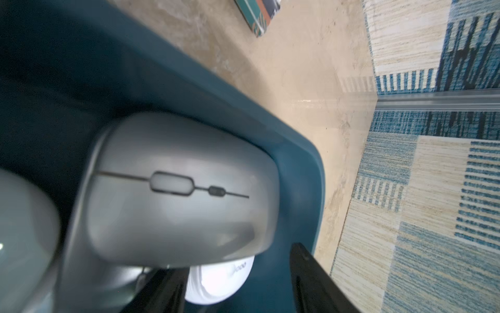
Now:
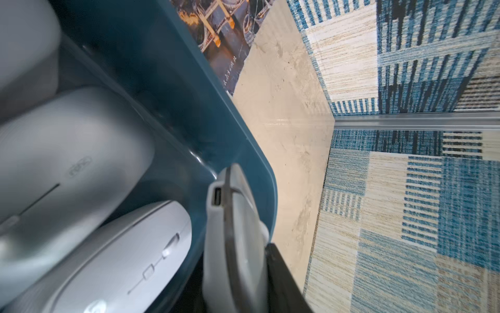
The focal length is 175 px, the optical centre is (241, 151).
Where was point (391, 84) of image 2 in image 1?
[460, 47]
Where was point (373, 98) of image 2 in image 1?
[431, 69]
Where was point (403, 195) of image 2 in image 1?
[460, 186]
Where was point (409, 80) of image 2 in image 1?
[489, 42]
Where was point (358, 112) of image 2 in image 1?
[408, 89]
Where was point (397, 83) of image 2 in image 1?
[470, 46]
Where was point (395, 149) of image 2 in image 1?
[453, 133]
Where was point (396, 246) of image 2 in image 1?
[447, 243]
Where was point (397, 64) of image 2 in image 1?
[476, 17]
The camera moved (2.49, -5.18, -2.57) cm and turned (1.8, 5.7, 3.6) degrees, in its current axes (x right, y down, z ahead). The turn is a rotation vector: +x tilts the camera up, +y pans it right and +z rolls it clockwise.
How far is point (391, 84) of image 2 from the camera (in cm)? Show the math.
Same point in image 1: (460, 47)
Lens distortion: small, but non-square pixels can throw off triangulation
Depth by eye ≈ 40.1 cm
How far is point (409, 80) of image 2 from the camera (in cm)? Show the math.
Same point in image 1: (489, 42)
Lens distortion: small, but non-square pixels can throw off triangulation
Depth by eye ≈ 38.2 cm
